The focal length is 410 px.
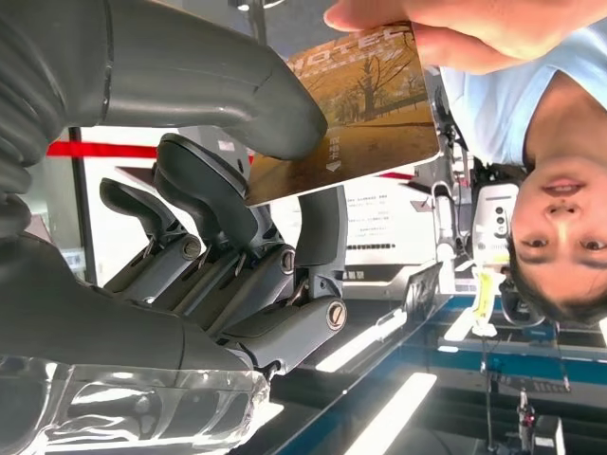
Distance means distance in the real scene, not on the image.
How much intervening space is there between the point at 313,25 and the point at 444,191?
1245 millimetres

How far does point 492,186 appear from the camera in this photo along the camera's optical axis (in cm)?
169.6

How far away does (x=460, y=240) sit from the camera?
1.942 metres

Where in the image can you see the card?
[345,118]

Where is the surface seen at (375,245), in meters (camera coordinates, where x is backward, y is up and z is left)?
(-5.845, -0.265, -1.030)

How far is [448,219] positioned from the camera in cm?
196.1

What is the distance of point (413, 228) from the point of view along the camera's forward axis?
5560 mm

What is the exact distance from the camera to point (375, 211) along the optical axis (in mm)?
5822

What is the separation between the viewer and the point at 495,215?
5.574 feet

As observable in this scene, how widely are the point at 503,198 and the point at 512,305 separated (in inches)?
20.18

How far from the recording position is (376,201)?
5797 mm

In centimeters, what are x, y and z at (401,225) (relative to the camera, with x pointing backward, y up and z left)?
(-564.0, 3.2, -136.2)

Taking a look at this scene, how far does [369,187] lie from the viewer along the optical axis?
19.134 feet
